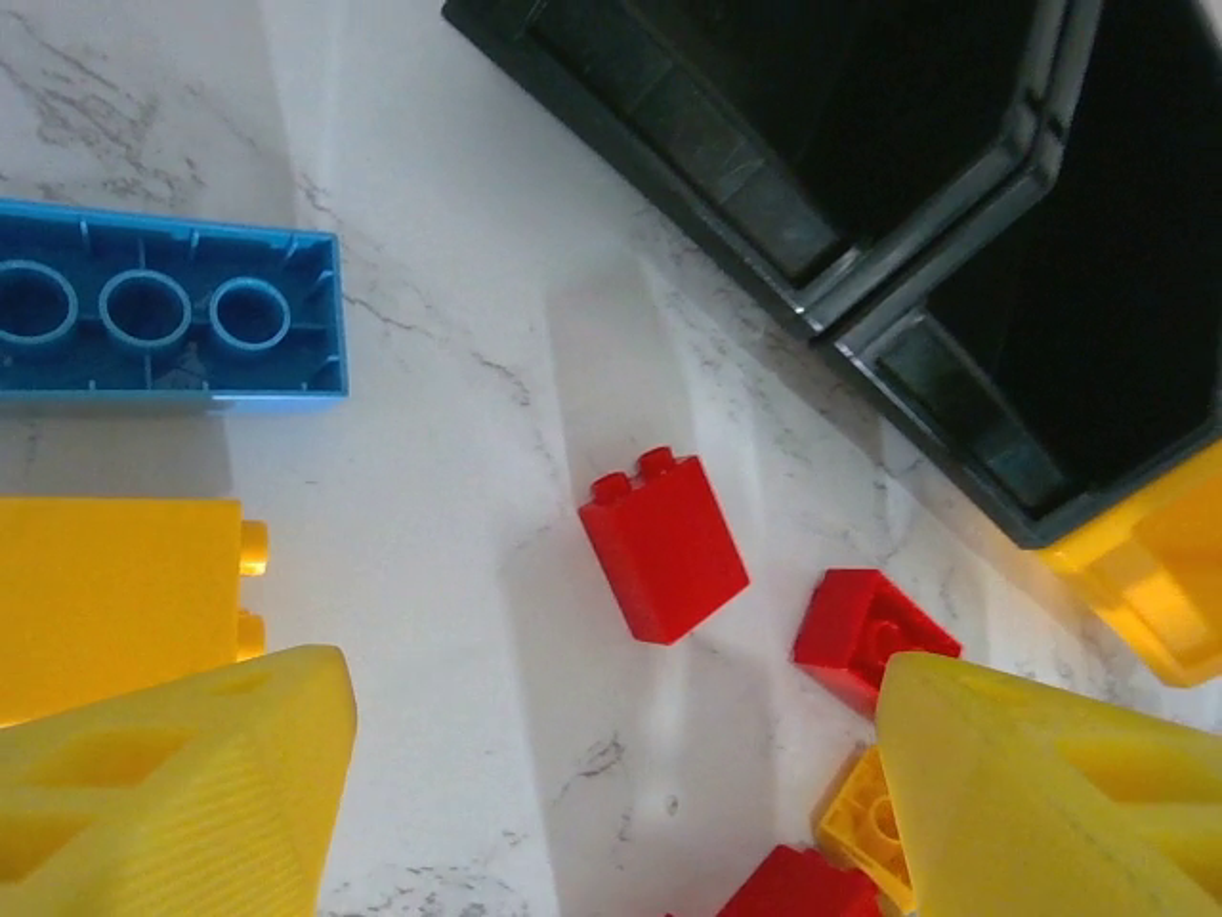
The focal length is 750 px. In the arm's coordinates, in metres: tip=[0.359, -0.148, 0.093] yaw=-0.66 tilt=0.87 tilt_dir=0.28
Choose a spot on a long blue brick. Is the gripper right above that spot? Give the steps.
Long blue brick: at (163, 306)
Spot straight below the gripper: (401, 634)
Offset right in the picture ≈ -0.051 m
Offset up in the picture ≈ 0.059 m
Picture right, in the arm's axes = (cos(yaw), sin(yaw)) = (cos(-0.66), sin(-0.66)) = (0.790, -0.613)
Picture up, in the arm's axes = (-sin(yaw), cos(yaw)) = (0.613, 0.790)
Move = offset right × picture right + offset up × picture up = -0.051 × (0.790, -0.613) + 0.059 × (0.613, 0.790) = (-0.004, 0.078) m
Target = tip + move = (0.359, -0.148) + (-0.004, 0.078) = (0.355, -0.070) m
Distance to move = √((-0.004)² + 0.078²) = 0.078 m
Lined up (within 0.02 m)? 0.078 ≥ 0.02, so no
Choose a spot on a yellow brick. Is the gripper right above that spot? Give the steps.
Yellow brick: at (115, 602)
Spot straight below the gripper: (401, 634)
Offset right in the picture ≈ -0.054 m
Offset up in the picture ≈ 0.009 m
Picture right, in the arm's axes = (cos(yaw), sin(yaw)) = (cos(-0.66), sin(-0.66)) = (0.790, -0.613)
Picture up, in the arm's axes = (-sin(yaw), cos(yaw)) = (0.613, 0.790)
Move = offset right × picture right + offset up × picture up = -0.054 × (0.790, -0.613) + 0.009 × (0.613, 0.790) = (-0.037, 0.040) m
Target = tip + move = (0.359, -0.148) + (-0.037, 0.040) = (0.322, -0.108) m
Distance to move = √((-0.037)² + 0.040²) = 0.054 m
Lined up (within 0.02 m)? 0.054 ≥ 0.02, so no
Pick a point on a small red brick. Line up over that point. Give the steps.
Small red brick: at (663, 545)
Spot straight below the gripper: (401, 634)
Offset right in the picture ≈ 0.060 m
Offset up in the picture ≈ 0.021 m
Picture right, in the arm's axes = (cos(yaw), sin(yaw)) = (cos(-0.66), sin(-0.66)) = (0.790, -0.613)
Picture up, in the arm's axes = (-sin(yaw), cos(yaw)) = (0.613, 0.790)
Move = offset right × picture right + offset up × picture up = 0.060 × (0.790, -0.613) + 0.021 × (0.613, 0.790) = (0.060, -0.020) m
Target = tip + move = (0.359, -0.148) + (0.060, -0.020) = (0.419, -0.168) m
Distance to move = √(0.060² + (-0.020)²) = 0.063 m
Lined up before the move (within 0.02 m)? 0.063 ≥ 0.02, so no
